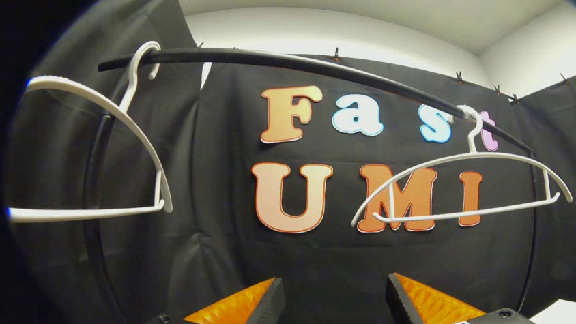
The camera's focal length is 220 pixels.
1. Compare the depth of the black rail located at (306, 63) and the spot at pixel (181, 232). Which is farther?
spot at pixel (181, 232)
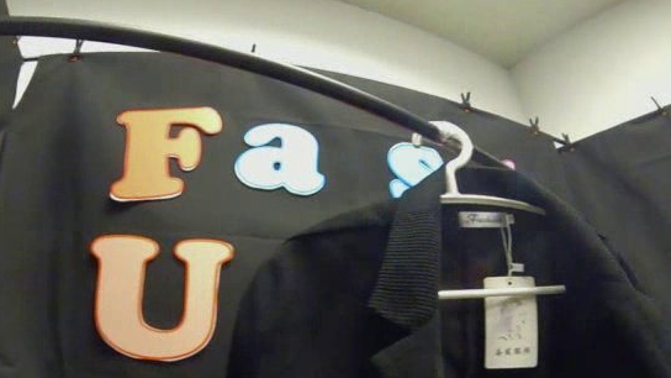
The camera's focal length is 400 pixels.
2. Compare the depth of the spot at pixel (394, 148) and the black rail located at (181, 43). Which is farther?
spot at pixel (394, 148)
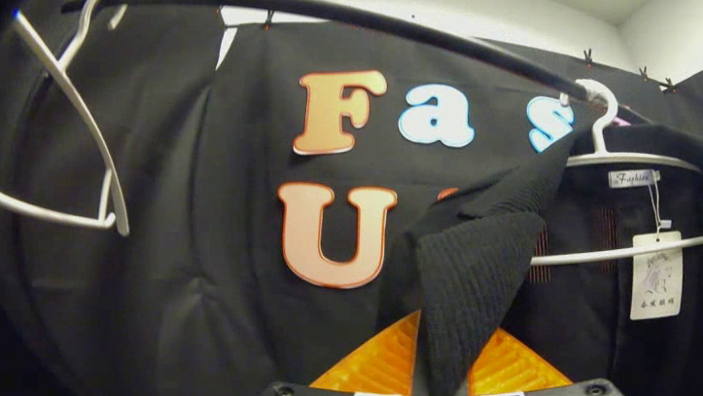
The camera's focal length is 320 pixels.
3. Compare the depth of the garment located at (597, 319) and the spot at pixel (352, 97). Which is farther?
spot at pixel (352, 97)
